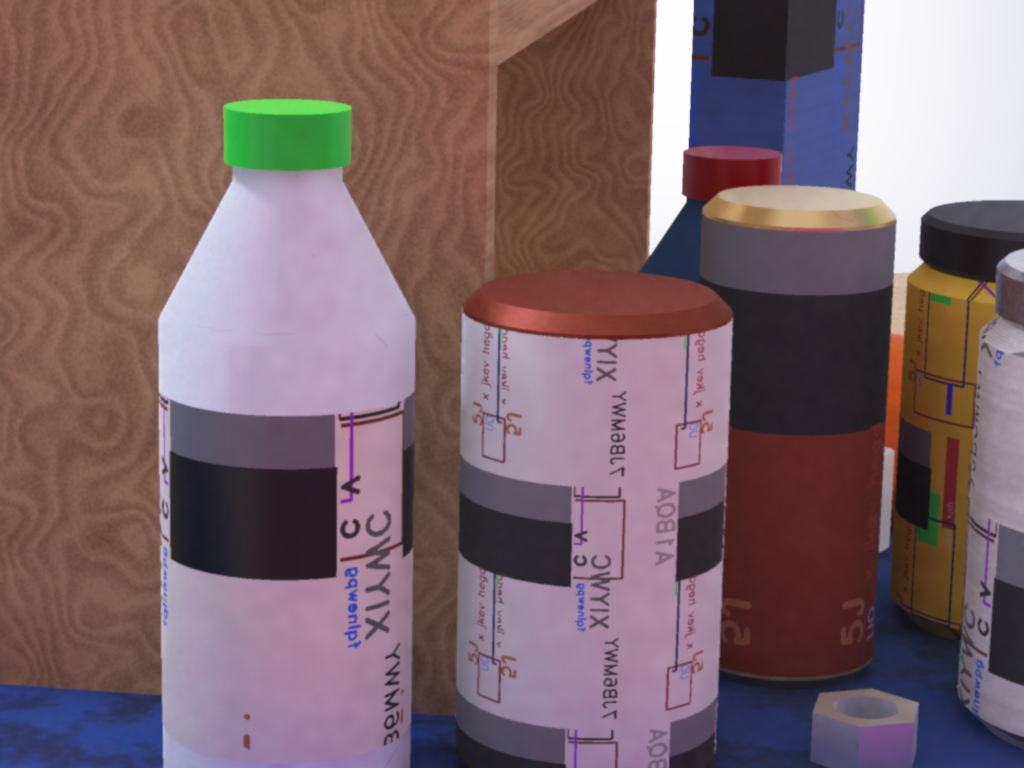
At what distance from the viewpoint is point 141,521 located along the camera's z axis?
2.238 feet

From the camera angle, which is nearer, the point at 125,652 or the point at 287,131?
the point at 287,131

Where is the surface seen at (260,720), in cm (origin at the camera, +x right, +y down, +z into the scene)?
(-5.9, 7.9, 60.3)

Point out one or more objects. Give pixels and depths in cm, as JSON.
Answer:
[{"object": "bottle", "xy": [286, 466], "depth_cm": 58.9}]

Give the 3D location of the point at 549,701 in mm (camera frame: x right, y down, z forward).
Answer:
(9, 76, 613)

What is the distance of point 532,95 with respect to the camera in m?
1.108

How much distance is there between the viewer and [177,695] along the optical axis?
0.614 metres

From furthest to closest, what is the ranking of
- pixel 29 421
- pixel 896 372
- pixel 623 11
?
1. pixel 623 11
2. pixel 896 372
3. pixel 29 421

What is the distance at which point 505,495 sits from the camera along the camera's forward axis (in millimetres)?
609

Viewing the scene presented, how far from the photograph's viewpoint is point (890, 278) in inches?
27.29

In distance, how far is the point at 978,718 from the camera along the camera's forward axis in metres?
0.675

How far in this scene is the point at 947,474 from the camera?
737 millimetres

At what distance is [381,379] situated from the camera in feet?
1.953

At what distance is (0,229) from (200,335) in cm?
10.7

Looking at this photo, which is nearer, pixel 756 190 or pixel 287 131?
pixel 287 131

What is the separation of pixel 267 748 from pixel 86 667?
0.352ft

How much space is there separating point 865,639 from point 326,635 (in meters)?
0.181

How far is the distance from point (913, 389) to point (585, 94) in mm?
389
